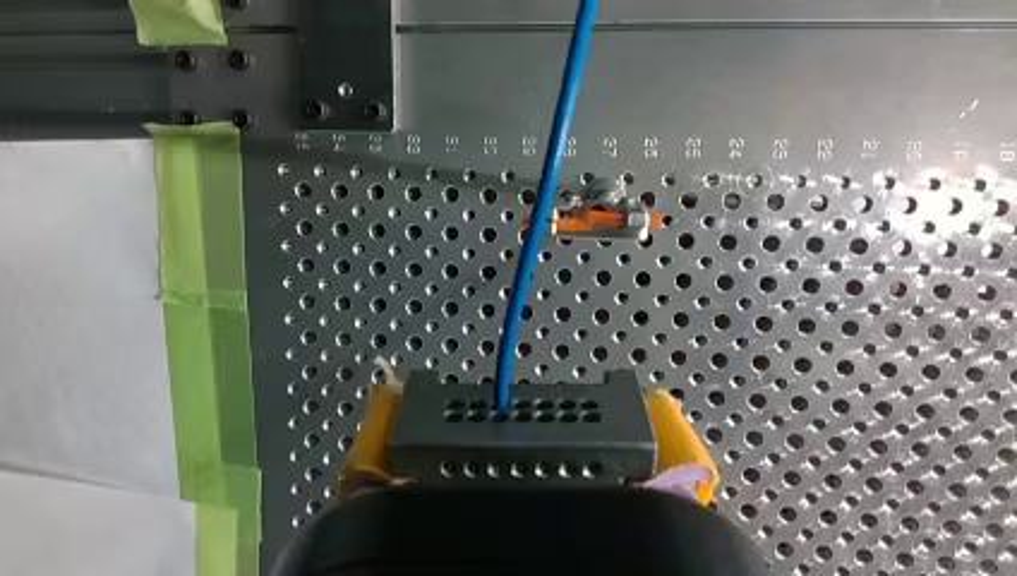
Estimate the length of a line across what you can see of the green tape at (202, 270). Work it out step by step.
Actual size ≈ 21.6 cm
Opposite edges: (193, 127), (222, 505)
Size in the image = √((222 - 193)² + (505 - 127)²) = 379 px
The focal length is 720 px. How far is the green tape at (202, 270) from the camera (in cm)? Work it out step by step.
Depth = focal length · actual size / size in the image = 720 · 21.6 / 379 = 41.0 cm
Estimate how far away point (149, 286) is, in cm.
40.8
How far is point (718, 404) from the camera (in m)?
0.375
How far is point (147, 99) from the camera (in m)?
0.390
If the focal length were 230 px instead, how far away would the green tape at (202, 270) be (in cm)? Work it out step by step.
Depth = focal length · actual size / size in the image = 230 · 21.6 / 379 = 13.1 cm
